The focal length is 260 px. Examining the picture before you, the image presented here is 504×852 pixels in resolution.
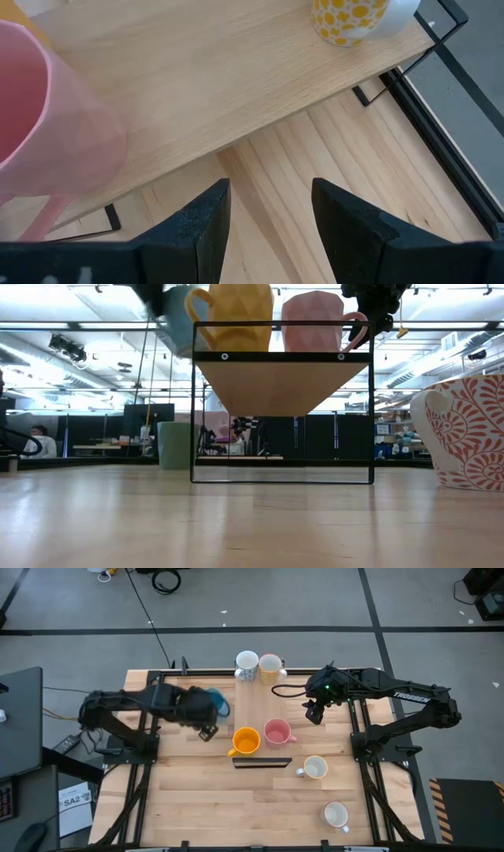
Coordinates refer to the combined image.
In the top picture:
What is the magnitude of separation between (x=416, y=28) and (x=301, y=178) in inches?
8.36

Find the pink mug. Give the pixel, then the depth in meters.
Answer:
[47,118], 0.114 meters

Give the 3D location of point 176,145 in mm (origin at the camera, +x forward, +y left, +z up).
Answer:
(218, 64, -2)

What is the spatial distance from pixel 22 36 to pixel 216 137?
13.5 cm

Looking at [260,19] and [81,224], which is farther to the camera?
[81,224]

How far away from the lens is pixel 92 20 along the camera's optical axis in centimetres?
24.7

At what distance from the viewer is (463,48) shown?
1387 millimetres

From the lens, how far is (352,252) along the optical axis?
2.91 inches

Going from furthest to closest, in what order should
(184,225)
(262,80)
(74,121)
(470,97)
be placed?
(470,97) > (262,80) > (74,121) > (184,225)

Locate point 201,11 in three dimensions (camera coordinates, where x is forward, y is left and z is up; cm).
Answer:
(25.5, 5.0, 13.1)

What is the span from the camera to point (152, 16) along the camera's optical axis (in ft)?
0.82

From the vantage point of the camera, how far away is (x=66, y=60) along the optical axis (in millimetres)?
235

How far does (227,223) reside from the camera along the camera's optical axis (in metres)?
0.10

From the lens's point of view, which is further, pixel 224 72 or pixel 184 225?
pixel 224 72

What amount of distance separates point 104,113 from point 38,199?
0.332 ft

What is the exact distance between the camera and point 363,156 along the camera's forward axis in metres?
0.36

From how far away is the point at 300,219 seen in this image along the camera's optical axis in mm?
338

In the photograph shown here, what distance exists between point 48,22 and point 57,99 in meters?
0.19
